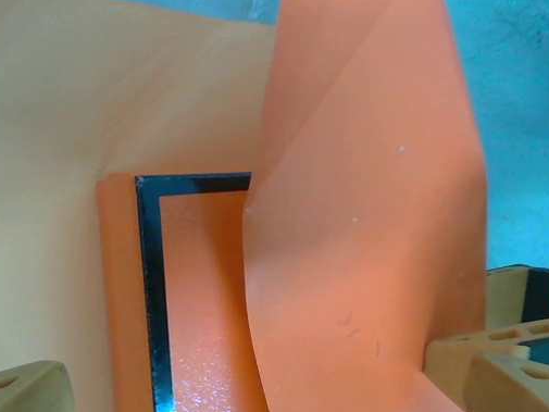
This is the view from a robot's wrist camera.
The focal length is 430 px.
Looking through the camera, the gift box @ column 198, row 322 is about 0.115 m away.
By my estimate, the spot at column 269, row 192 is 0.126 m from the camera.
The image puts the spot at column 479, row 198 at a depth of 0.177 m.
